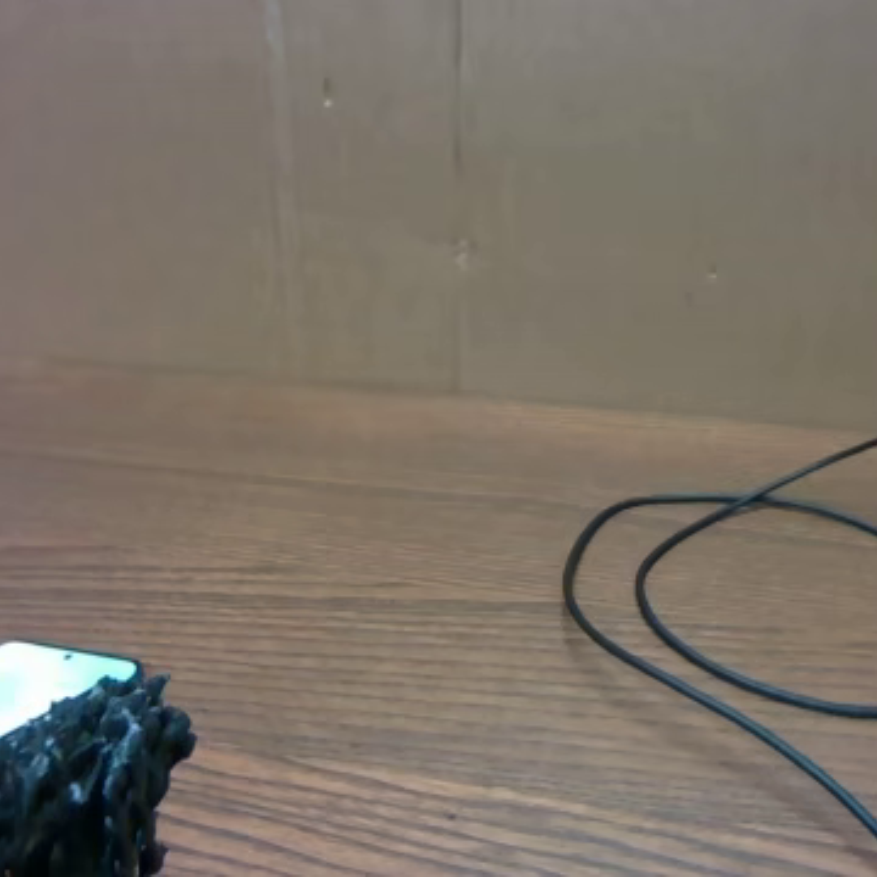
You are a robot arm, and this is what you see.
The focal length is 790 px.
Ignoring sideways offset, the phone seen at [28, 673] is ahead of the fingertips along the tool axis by 7.5 in.
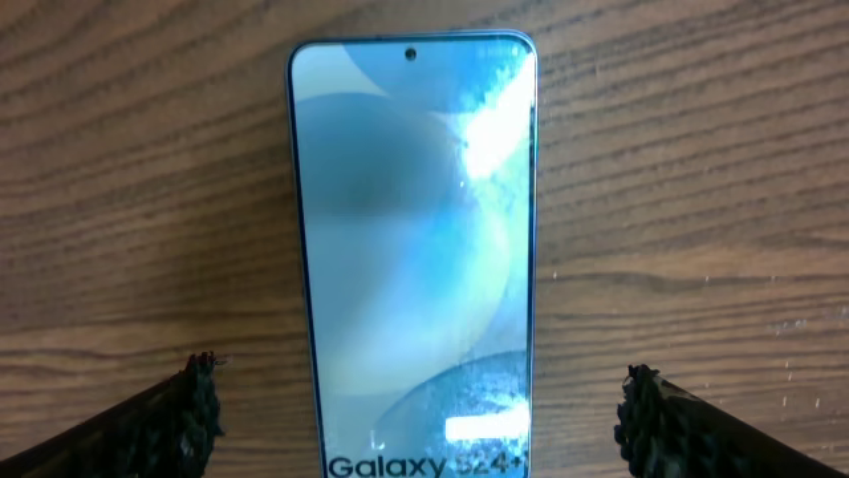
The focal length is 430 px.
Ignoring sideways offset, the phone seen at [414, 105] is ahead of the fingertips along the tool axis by 2.5 in.
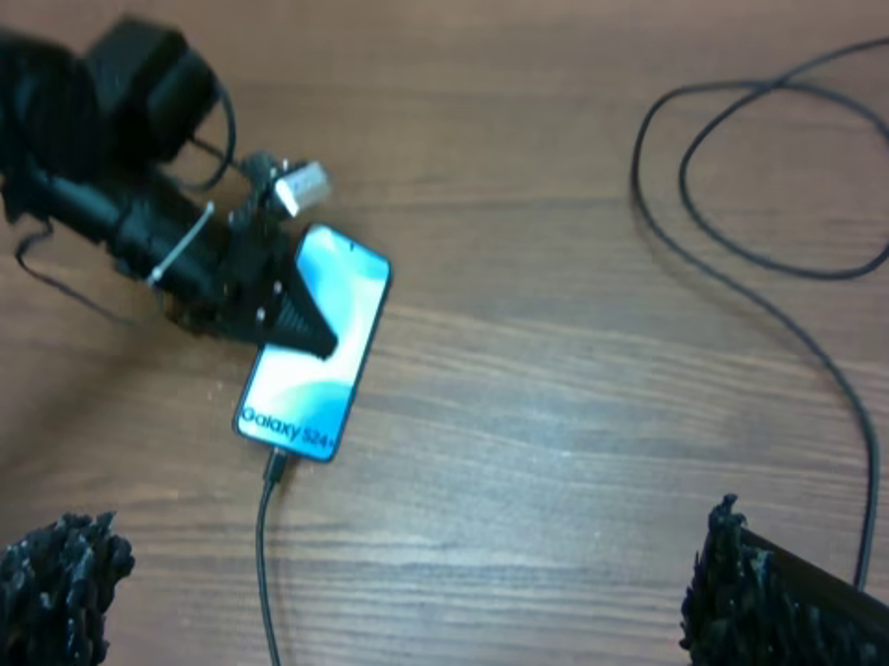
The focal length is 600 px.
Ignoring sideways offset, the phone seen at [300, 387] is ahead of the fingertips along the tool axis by 11.1 in.
